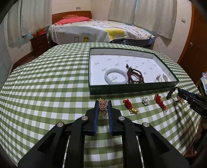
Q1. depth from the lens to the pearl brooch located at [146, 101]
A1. The pearl brooch located at [146, 101] appears at a camera distance of 177 millimeters.

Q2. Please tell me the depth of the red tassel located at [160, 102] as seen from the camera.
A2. From the viewpoint of this photo, the red tassel located at [160, 102] is 169 millimeters away.

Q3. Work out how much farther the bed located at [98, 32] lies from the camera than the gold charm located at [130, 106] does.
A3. The distance from the camera to the bed located at [98, 32] exceeds that to the gold charm located at [130, 106] by 348 millimeters.

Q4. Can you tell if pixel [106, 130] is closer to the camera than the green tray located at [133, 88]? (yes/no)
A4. yes

